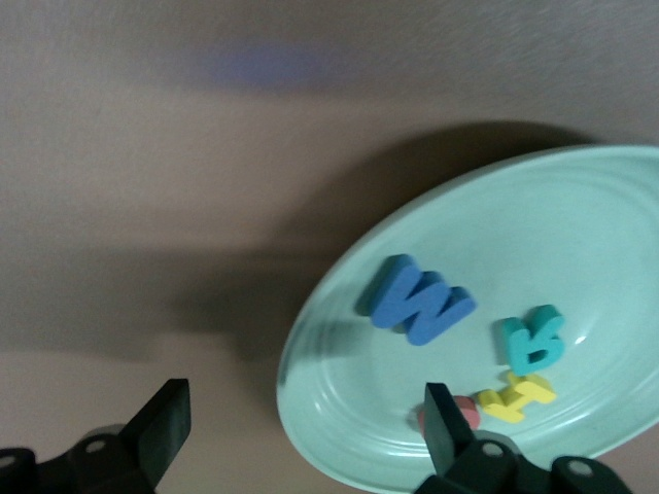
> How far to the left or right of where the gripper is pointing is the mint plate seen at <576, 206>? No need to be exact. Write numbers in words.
right by ten centimetres
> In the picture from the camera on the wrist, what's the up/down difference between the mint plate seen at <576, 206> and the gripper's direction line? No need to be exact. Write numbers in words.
up by eight centimetres
